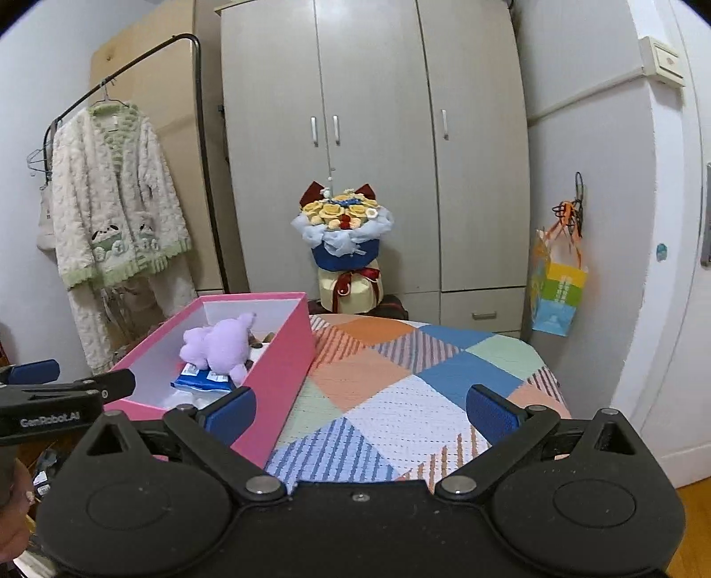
Prompt: From where the camera is, is the quilt at (x=400, y=400) the more distant one compared to the surface at (x=472, y=118)?
Response: no

Prompt: distance camera the surface at (x=295, y=461)
Reply in plain English.
Response: About 34.3 centimetres.

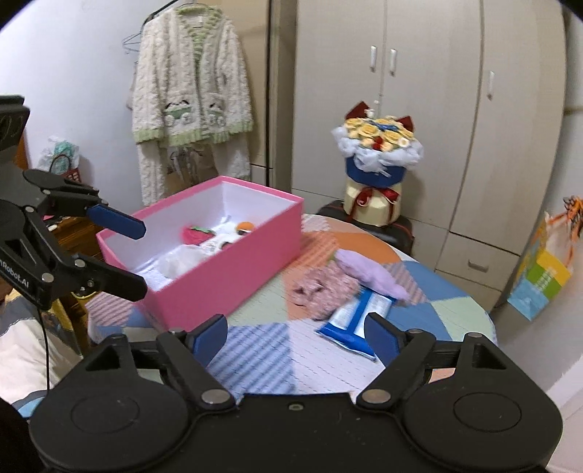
Prompt: From where the camera is, is the pink box at (x=233, y=273) the more distant one compared to the flower bouquet at (x=379, y=146)?
Response: no

Prompt: distance camera the pink floral fabric at (x=321, y=287)
Reply in plain English.
Response: About 38.8 centimetres.

